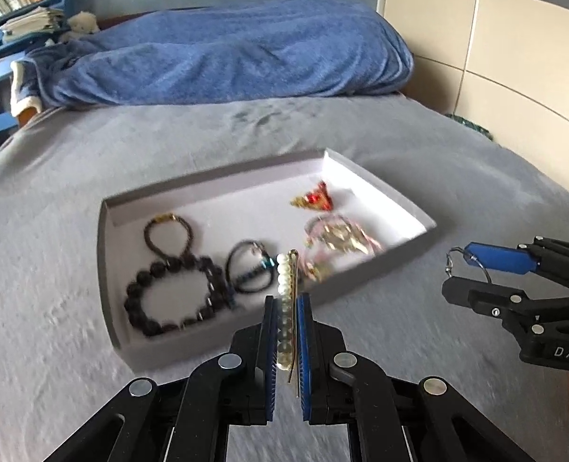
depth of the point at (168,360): 16.5 cm
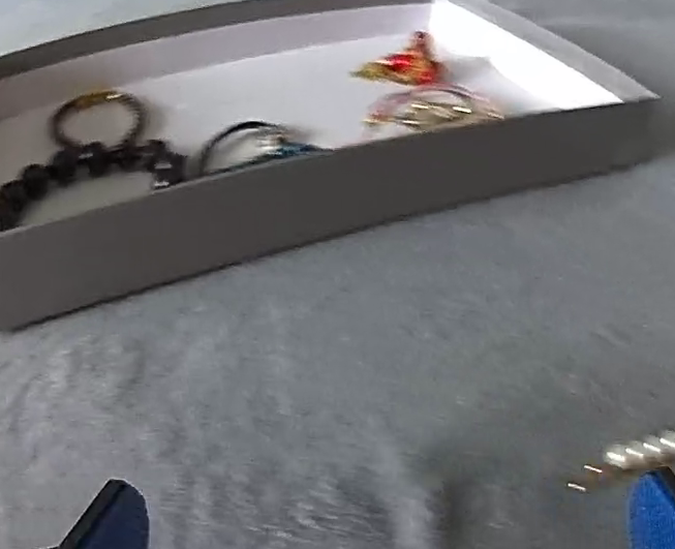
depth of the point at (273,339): 18.8 cm
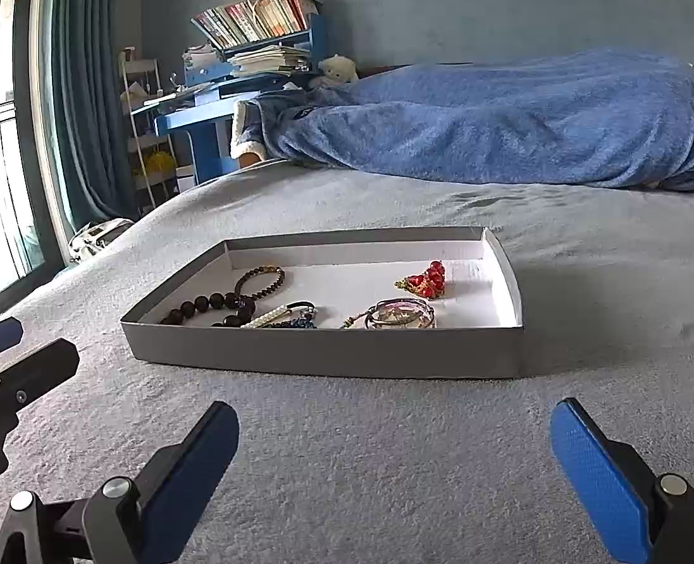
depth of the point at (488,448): 17.3 cm
